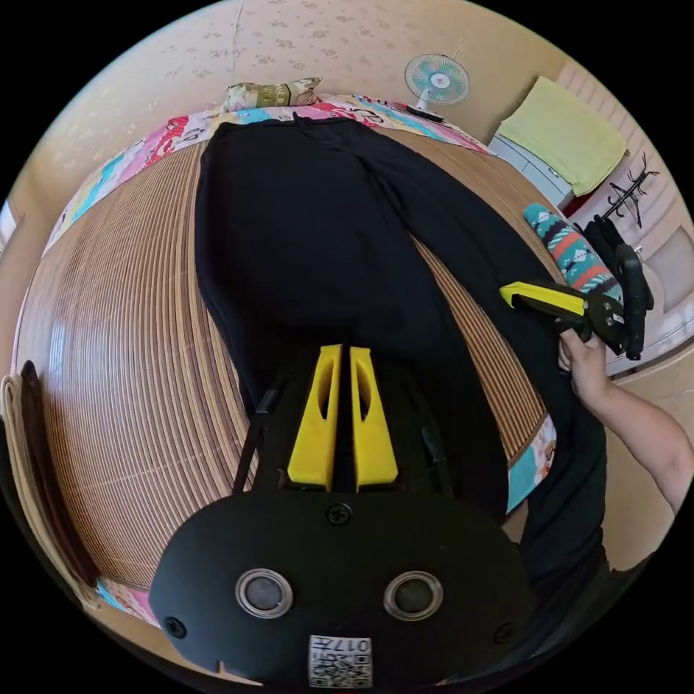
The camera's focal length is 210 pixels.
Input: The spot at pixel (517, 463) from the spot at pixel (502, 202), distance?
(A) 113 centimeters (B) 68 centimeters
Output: B
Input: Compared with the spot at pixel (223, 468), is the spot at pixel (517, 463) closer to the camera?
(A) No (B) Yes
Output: A
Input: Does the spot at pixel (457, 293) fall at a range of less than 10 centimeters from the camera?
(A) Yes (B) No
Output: B
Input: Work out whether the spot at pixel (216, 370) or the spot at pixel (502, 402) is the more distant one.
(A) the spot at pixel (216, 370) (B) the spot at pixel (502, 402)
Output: B
